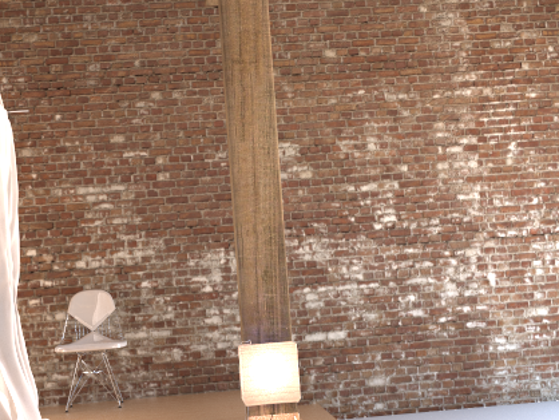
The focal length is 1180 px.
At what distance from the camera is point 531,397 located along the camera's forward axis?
9.72m

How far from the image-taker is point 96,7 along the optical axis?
965 centimetres

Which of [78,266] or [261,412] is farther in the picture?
[78,266]

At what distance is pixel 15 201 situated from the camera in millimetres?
7667

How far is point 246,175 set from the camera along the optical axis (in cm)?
701

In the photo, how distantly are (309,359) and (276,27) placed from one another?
274 centimetres

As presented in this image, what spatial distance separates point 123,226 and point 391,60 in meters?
2.59

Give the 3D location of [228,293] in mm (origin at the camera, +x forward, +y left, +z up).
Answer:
(9569, 410, -678)

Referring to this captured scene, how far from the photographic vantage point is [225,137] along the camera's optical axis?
966cm

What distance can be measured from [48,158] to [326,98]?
2314mm

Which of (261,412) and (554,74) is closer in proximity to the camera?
(261,412)

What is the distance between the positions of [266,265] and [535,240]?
3.59 metres

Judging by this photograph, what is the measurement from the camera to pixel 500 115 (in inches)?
388

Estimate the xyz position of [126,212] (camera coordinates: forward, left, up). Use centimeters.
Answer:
(955, 123, -2)

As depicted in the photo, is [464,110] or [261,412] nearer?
[261,412]

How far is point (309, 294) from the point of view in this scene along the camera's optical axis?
9.62 m

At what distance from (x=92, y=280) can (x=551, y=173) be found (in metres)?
3.89

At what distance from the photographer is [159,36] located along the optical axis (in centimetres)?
967

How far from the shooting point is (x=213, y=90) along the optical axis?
31.7 ft

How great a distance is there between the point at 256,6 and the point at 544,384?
14.5 feet

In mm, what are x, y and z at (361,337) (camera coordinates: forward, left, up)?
(9638, -682, -1046)
